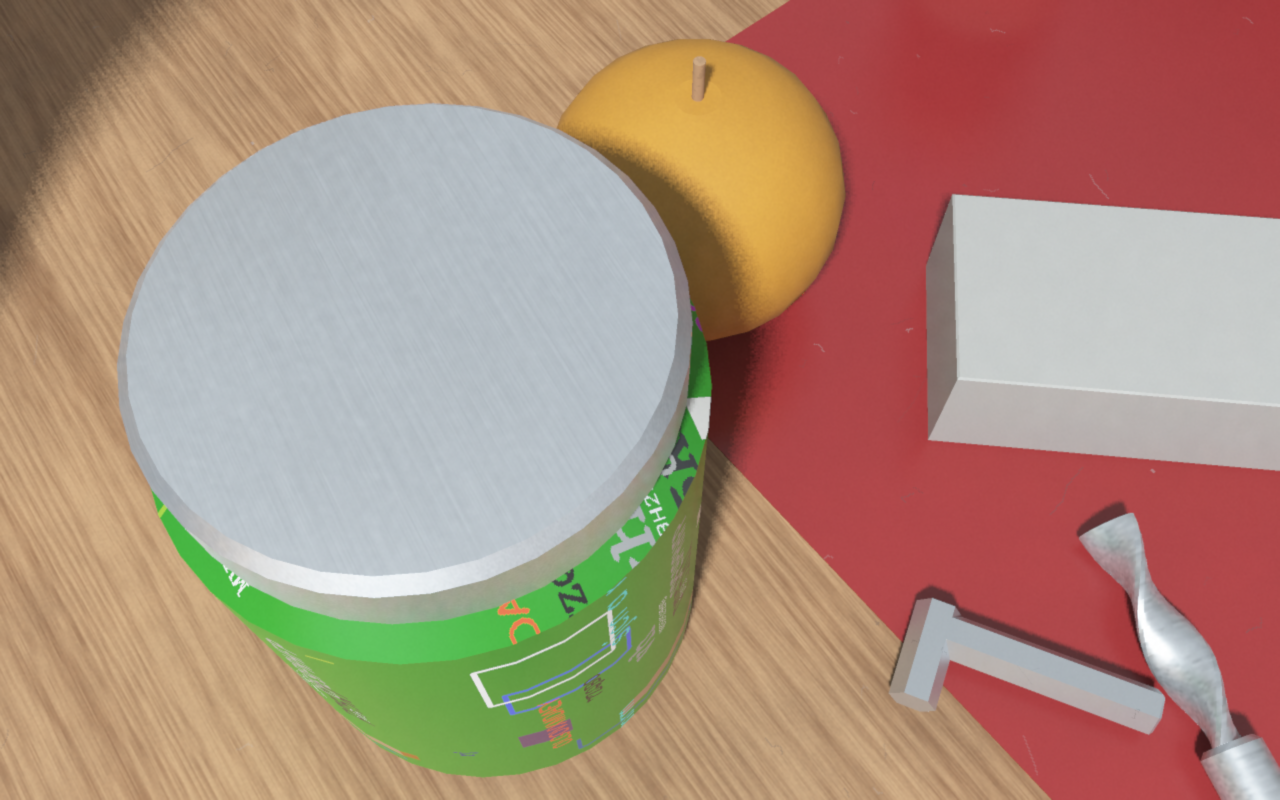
Seen from the camera, the jar at <432, 426> lies at a depth of 15.0 cm.
The hex key at <1014, 665> sits 23.8 cm from the camera.
Straight-line distance, the hex key at <1014, 665> to the jar at <432, 426>: 14.5 cm.
Measured from the camera, the point at <175, 576> is 25.8 cm away.
By my estimate, the point at <1000, 300> is 25.3 cm from the camera.
In the real scene, the point at <988, 659> and the point at <1179, 589> are separated by 5.0 cm, point to point.
Of the point at <1179, 589> and the point at <522, 549>, the lower depth value goes to the point at <522, 549>.
Seen from the camera, the point at <913, 654> lies at a depth of 24.0 cm.
